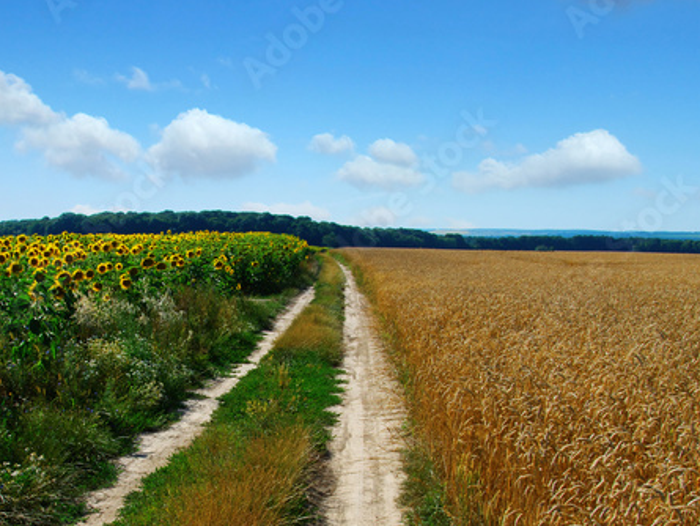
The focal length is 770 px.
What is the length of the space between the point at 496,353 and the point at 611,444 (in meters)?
4.75

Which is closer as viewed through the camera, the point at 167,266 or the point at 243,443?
the point at 243,443

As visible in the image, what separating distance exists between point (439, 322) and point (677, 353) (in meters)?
5.17

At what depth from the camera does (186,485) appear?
21.6 ft

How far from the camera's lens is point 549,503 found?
5805 millimetres

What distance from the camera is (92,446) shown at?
8.15 m

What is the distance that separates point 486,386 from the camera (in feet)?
27.9

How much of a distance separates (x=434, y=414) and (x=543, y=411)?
5.16ft

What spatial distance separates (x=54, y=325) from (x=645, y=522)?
7.10 metres

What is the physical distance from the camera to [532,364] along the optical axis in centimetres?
1046

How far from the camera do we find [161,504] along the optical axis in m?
6.46

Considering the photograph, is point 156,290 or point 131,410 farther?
point 156,290

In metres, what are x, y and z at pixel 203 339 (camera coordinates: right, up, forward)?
(-2.88, -1.50, 14.59)

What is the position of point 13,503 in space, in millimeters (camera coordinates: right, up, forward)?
(-2908, -2082, 6163)

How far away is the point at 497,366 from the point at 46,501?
5875 millimetres

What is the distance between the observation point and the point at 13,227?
2327 inches

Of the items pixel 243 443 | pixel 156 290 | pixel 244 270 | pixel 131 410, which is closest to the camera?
pixel 243 443

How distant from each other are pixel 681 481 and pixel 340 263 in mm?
57925

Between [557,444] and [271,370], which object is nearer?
[557,444]

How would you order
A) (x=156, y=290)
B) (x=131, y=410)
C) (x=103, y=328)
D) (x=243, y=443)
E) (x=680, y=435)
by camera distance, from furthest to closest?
1. (x=156, y=290)
2. (x=103, y=328)
3. (x=131, y=410)
4. (x=243, y=443)
5. (x=680, y=435)

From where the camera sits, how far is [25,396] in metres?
8.96

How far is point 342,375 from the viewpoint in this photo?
13.9 m

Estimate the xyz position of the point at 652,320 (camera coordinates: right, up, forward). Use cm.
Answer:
(601, -123, 1683)
